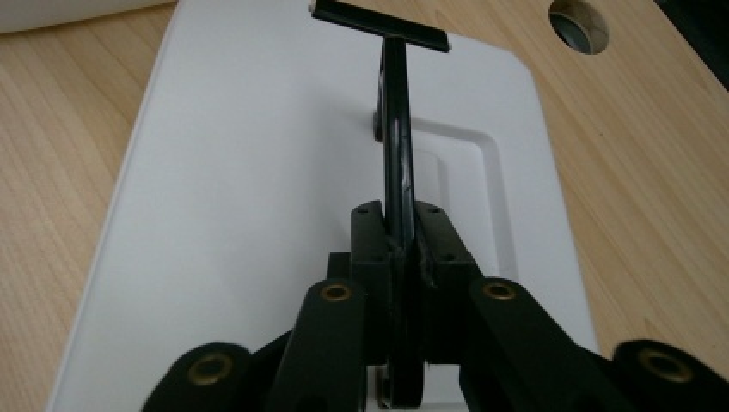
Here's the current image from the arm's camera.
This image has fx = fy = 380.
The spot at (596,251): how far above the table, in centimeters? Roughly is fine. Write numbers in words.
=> zero centimetres
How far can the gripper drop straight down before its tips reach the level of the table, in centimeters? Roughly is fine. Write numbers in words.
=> seven centimetres
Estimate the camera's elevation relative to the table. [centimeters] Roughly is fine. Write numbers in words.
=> seventeen centimetres
